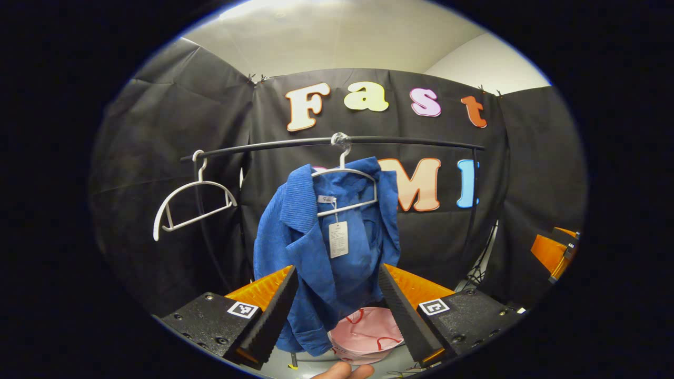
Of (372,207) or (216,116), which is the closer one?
(372,207)

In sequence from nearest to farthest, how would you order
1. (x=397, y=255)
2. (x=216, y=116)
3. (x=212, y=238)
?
(x=397, y=255)
(x=216, y=116)
(x=212, y=238)

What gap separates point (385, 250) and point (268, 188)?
27.22 inches

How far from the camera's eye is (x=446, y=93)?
703mm

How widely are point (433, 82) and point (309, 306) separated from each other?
4.263ft

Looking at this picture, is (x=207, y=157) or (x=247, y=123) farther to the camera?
(x=247, y=123)

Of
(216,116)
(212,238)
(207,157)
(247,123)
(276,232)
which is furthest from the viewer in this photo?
(247,123)

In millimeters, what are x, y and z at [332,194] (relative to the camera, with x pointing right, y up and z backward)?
(-11, -7, -364)

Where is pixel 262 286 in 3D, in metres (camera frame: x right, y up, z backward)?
(-0.055, -0.078, -0.095)

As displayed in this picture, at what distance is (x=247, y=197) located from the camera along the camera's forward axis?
838mm

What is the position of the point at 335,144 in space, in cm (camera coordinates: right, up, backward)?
(-0.5, 11.4, -34.4)

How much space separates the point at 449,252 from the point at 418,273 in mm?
205

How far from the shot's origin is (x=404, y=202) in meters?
0.772

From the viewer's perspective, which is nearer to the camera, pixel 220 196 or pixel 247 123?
pixel 220 196

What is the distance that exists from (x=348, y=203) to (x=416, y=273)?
2.209ft

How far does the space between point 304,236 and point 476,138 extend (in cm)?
102.2

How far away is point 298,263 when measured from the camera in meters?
0.230

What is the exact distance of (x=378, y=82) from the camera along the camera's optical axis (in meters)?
0.742

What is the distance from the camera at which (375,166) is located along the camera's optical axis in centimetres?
37.9

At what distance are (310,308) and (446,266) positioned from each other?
0.756 meters

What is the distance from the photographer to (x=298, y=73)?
828 millimetres

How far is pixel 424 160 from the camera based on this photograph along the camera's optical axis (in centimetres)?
74.6

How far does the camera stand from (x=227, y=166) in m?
0.703
